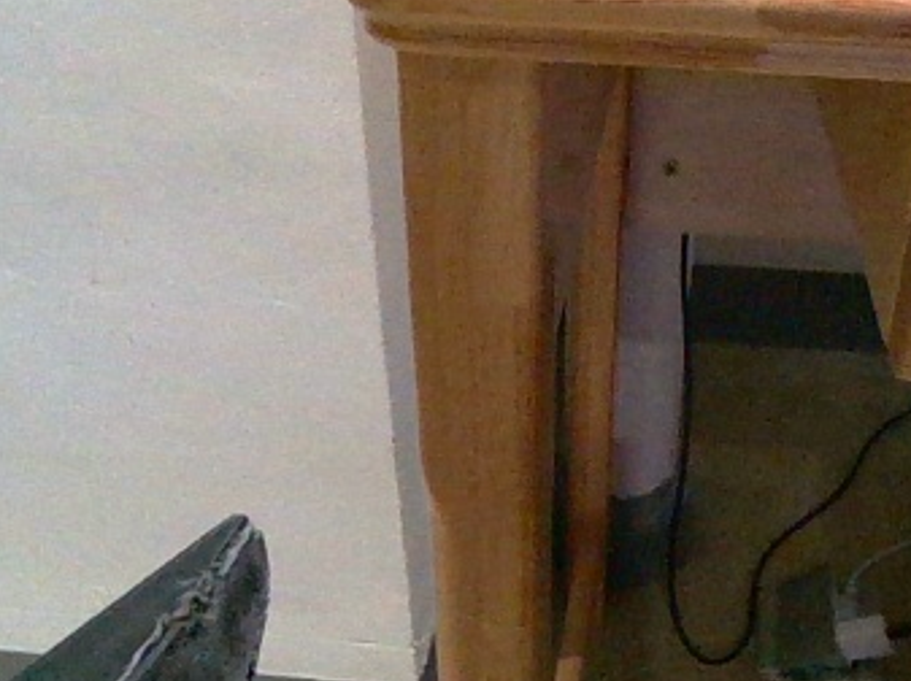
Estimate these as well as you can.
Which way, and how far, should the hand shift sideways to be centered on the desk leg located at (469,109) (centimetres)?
left 4.0
